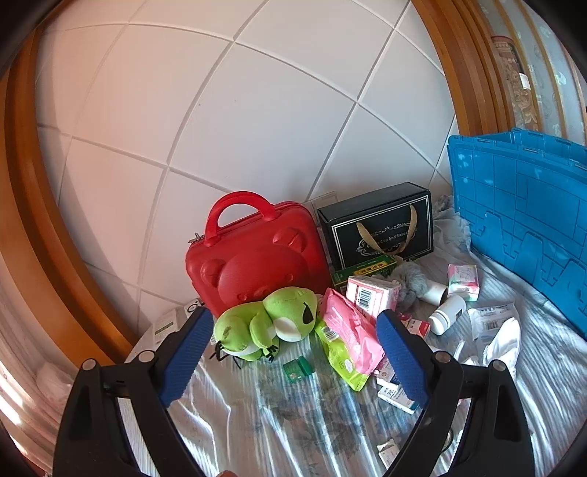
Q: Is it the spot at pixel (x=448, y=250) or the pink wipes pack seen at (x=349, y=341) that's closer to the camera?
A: pink wipes pack seen at (x=349, y=341)
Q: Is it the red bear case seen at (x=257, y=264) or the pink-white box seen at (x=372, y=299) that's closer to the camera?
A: pink-white box
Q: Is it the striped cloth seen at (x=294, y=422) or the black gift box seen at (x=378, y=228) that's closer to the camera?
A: striped cloth
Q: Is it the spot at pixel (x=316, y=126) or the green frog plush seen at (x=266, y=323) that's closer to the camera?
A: green frog plush seen at (x=266, y=323)
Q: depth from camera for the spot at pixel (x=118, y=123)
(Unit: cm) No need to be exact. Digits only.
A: 43
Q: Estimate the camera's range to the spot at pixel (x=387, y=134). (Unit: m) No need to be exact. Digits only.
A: 0.62
